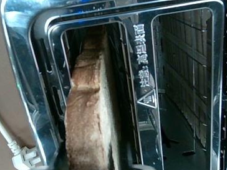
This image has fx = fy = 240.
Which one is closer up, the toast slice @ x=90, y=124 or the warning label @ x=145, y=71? The toast slice.
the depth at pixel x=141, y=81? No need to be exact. 15 cm.
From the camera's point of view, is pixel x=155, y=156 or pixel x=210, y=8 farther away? Pixel x=155, y=156.
